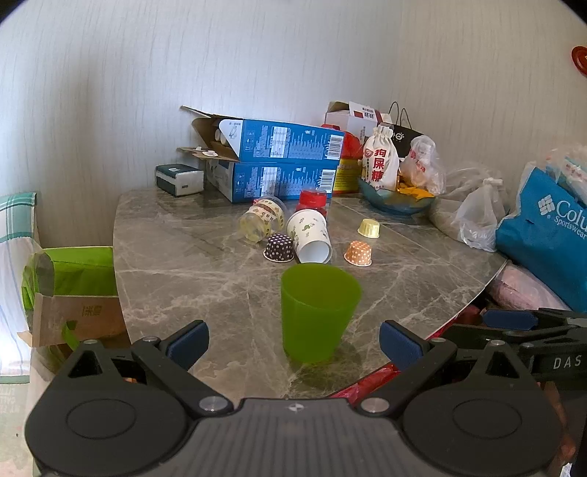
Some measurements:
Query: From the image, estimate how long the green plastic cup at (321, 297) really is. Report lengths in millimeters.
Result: The longest visible dimension of the green plastic cup at (321, 297) is 98 mm.
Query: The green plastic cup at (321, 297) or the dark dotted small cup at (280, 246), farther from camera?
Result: Seen from the camera, of the green plastic cup at (321, 297) and the dark dotted small cup at (280, 246) the further one is the dark dotted small cup.
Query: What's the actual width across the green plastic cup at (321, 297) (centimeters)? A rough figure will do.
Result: The width across the green plastic cup at (321, 297) works out to 6 cm.
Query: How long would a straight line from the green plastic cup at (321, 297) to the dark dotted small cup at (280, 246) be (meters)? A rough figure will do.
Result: A straight line from the green plastic cup at (321, 297) to the dark dotted small cup at (280, 246) would be 0.17 m long.
